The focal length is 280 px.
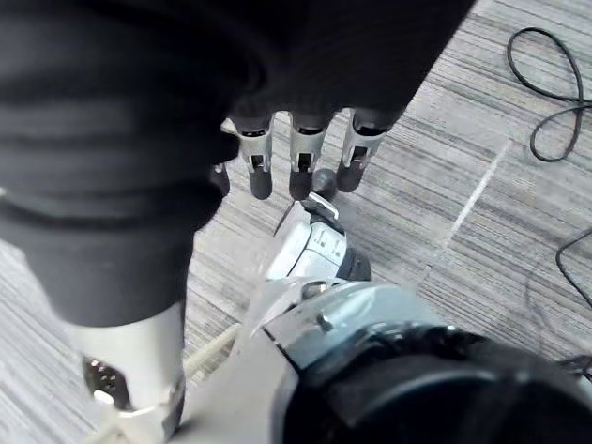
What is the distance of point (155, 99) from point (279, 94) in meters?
0.031

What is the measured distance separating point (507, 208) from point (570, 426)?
0.554 meters

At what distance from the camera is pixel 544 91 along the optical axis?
49.3 centimetres

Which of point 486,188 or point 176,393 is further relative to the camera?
point 486,188

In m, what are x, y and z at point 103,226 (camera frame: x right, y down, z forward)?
(-0.032, 0.001, 0.046)

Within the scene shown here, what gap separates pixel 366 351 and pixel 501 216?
55.2 centimetres

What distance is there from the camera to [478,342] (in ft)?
0.212

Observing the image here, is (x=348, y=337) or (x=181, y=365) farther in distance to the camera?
(x=348, y=337)

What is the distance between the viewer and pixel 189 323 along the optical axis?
0.647 m

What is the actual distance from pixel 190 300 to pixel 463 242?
1.913ft

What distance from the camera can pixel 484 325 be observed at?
499 millimetres

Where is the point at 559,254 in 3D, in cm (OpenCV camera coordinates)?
(44.3, 5.6, 47.8)

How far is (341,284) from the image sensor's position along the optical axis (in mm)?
149

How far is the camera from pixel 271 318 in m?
0.198

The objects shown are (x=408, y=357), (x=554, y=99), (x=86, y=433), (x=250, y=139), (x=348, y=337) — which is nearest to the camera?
(x=408, y=357)

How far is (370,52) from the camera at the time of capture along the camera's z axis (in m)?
0.062

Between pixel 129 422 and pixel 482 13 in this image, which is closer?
pixel 129 422

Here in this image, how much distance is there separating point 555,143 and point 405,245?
0.969 ft

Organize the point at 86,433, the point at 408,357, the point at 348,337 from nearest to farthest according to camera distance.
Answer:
the point at 408,357 < the point at 348,337 < the point at 86,433

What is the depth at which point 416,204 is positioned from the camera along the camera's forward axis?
535 millimetres

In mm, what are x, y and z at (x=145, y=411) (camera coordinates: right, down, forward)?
(-37, 47, 66)

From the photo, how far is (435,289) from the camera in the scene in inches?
20.48

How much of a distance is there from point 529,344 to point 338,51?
0.627 metres
